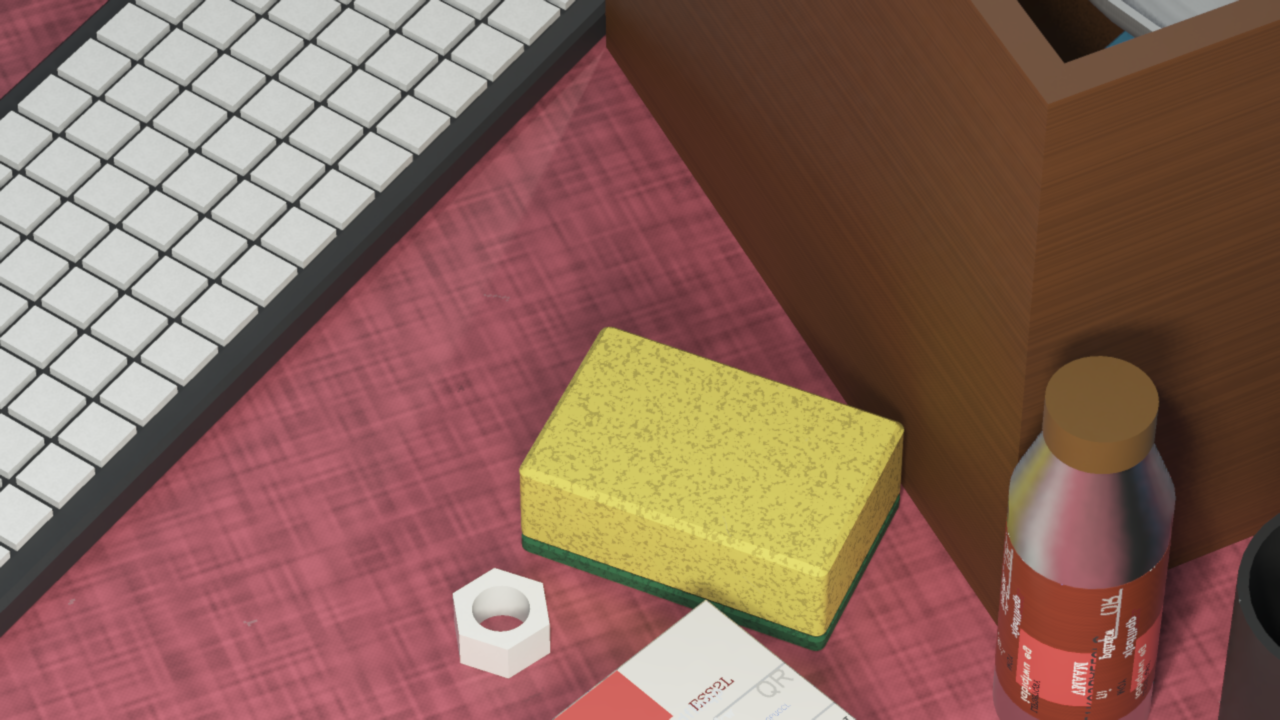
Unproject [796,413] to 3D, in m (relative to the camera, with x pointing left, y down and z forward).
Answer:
(-0.045, 0.015, 1.508)

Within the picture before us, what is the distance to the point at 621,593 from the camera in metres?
1.512

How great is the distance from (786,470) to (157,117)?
0.247m

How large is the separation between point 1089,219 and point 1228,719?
0.458 feet

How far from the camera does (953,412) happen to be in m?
1.477

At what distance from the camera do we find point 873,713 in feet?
4.869

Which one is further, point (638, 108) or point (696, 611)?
point (638, 108)

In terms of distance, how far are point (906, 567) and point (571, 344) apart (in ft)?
0.424

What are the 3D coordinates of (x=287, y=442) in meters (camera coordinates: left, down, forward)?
(0.104, 0.024, 1.549)

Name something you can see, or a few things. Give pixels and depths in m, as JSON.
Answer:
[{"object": "nut", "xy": [497, 601], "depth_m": 1.502}]

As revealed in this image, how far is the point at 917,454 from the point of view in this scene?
4.976 ft

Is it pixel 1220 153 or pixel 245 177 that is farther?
pixel 245 177

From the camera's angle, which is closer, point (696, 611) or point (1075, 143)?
point (1075, 143)

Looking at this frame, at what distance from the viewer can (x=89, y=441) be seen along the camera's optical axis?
1.527 meters

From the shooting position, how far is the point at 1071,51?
164.9 centimetres

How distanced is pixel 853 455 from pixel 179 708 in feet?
0.669

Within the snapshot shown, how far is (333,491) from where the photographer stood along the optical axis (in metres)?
1.537

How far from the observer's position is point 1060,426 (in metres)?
1.383
